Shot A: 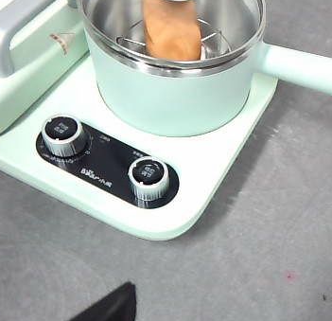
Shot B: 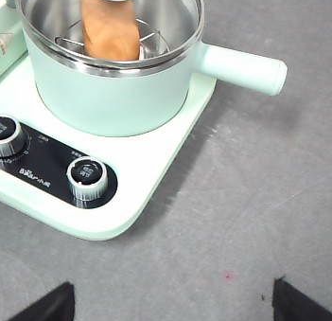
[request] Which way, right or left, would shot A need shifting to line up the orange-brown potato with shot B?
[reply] Left
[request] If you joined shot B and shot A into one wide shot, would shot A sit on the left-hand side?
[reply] Yes
